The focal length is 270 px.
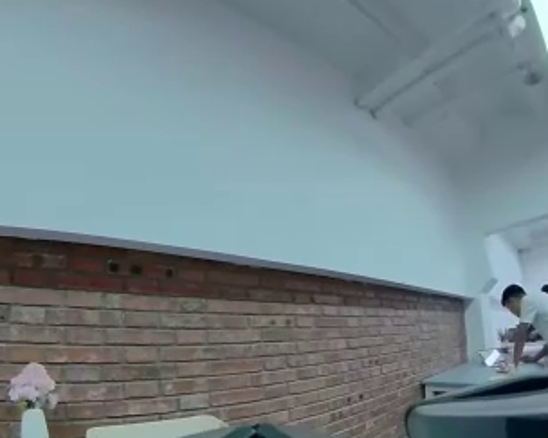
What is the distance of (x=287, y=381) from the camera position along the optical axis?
981 mm

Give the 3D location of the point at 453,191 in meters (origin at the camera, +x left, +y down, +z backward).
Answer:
(-2.070, -0.407, -2.977)

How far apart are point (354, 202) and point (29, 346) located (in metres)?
1.550

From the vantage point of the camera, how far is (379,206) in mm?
1672

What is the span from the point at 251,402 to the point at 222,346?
25.2cm

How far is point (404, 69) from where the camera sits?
1845 mm

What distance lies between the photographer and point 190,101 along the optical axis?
42.60 inches

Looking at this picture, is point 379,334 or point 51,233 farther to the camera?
point 379,334

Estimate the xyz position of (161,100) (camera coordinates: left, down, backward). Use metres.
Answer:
(0.413, -0.470, -1.001)

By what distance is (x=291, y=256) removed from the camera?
1.077 metres

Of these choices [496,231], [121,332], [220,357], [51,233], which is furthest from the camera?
[496,231]

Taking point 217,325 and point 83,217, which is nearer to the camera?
point 83,217

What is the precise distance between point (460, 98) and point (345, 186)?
1.972 meters

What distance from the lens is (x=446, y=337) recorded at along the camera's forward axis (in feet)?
6.627

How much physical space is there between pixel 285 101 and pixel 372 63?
118.4 cm

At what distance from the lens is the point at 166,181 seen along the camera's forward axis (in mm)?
880

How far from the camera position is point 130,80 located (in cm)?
95.5

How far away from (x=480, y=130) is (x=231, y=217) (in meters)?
3.262

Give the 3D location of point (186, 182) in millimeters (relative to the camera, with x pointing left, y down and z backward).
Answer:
(294, -131, -922)

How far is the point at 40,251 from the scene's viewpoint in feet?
2.211

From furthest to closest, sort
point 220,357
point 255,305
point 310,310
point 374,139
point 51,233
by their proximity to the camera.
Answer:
point 374,139
point 310,310
point 255,305
point 220,357
point 51,233

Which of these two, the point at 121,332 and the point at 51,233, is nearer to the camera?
the point at 51,233

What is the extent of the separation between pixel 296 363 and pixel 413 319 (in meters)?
1.159
